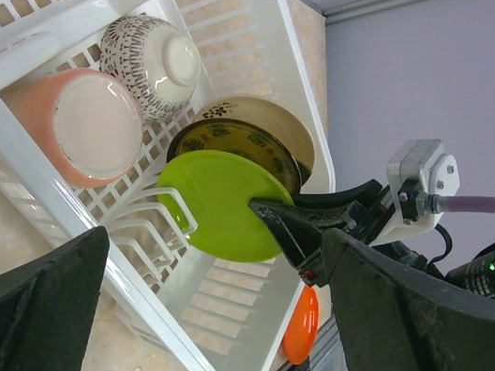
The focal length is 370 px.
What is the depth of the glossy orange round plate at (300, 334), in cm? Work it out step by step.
Actual span ≈ 14.5 cm
Edge pixels: (290, 362), (316, 295)
Apparent span = sqrt((316 - 290)^2 + (362 - 295)^2) = 72 px
Distance from the camera = focal length * actual span / apparent span = 370 * 14.5 / 72 = 74.5 cm
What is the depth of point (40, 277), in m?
0.096
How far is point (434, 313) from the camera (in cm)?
7.3
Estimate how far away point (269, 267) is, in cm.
43.7
